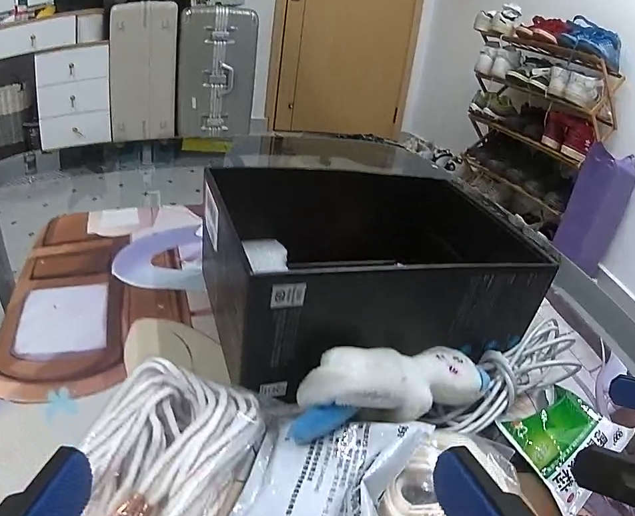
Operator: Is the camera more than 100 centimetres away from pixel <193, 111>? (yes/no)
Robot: Yes.
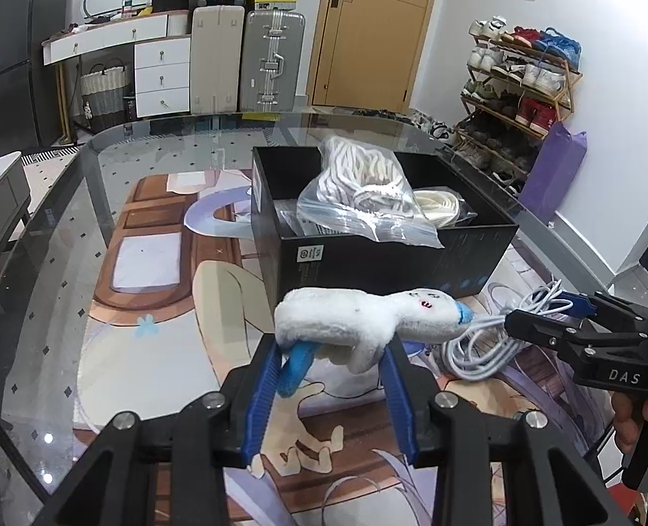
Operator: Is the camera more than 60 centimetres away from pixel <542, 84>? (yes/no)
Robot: Yes.
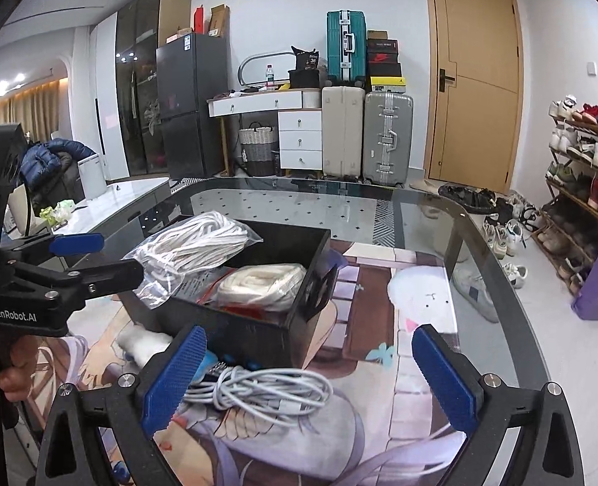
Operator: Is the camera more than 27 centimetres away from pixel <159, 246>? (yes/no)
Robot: No.
